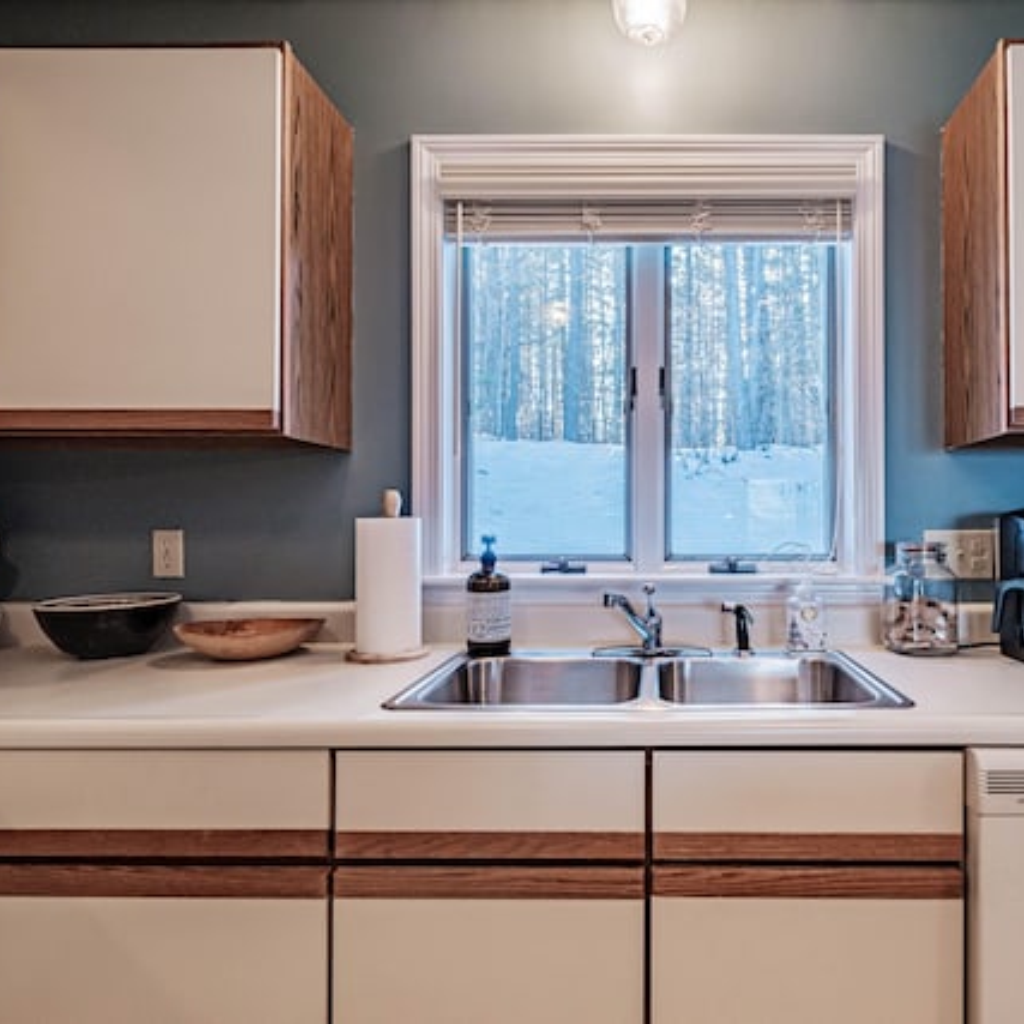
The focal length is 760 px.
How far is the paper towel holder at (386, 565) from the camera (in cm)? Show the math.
Opposite edges: (386, 488), (386, 662)
True size: about 38.4 cm
Apparent size = 662 - 488 = 174 px
Distance = focal length * true size / apparent size = 760 * 38.4 / 174 = 167.7 cm
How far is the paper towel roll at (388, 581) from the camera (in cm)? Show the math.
Opposite edges: (386, 517), (386, 661)
True size: about 31.2 cm
Apparent size = 661 - 517 = 144 px
Distance = focal length * true size / apparent size = 760 * 31.2 / 144 = 164.7 cm
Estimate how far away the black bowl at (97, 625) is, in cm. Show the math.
Opposite edges: (31, 612), (182, 602)
True size: about 31.5 cm
Apparent size = sqrt((182 - 31)^2 + (612 - 602)^2) = 151 px
Distance = focal length * true size / apparent size = 760 * 31.5 / 151 = 158.5 cm
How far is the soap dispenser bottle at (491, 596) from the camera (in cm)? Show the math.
Opposite edges: (489, 535), (488, 656)
True size: about 27.2 cm
Apparent size = sqrt((489 - 488)^2 + (656 - 535)^2) = 121 px
Distance = focal length * true size / apparent size = 760 * 27.2 / 121 = 170.8 cm
